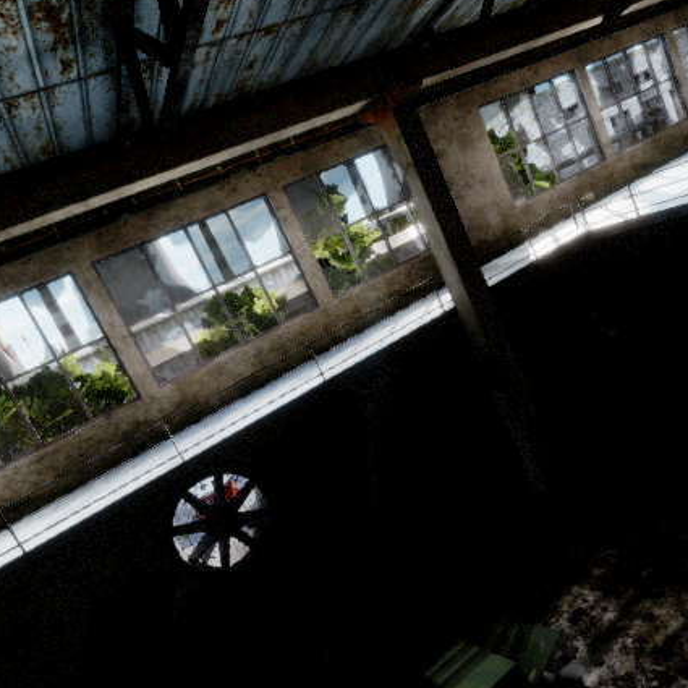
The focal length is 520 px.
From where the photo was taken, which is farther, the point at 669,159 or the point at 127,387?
the point at 127,387

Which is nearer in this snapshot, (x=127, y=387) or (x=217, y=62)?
(x=217, y=62)

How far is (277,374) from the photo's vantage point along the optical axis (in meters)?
10.8

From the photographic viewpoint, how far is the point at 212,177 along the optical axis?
10292 millimetres

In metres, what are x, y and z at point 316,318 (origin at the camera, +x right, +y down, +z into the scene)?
(-0.62, -0.54, 11.19)

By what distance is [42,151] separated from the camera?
8.81 meters

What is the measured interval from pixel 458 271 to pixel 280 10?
4985 mm

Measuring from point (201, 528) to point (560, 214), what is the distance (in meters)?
12.0

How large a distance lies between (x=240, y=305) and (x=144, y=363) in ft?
56.7

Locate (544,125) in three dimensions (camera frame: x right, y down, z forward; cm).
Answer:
(1955, -2129, 5234)

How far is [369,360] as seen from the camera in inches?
355

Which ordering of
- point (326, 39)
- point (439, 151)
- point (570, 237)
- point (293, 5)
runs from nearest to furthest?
point (293, 5), point (326, 39), point (570, 237), point (439, 151)

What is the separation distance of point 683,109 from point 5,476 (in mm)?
20530

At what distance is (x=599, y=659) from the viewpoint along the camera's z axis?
632 cm

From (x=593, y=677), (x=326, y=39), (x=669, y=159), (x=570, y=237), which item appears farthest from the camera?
(x=669, y=159)

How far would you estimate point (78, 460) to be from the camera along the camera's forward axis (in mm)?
9148

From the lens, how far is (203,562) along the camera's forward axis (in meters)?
10.3

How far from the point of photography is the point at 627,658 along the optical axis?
20.4 ft

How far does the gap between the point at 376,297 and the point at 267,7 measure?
586 centimetres

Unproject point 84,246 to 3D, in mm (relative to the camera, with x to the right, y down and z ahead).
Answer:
(-4729, -1750, 9356)

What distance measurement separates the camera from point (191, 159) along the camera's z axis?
284 inches

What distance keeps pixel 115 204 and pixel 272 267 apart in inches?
1848
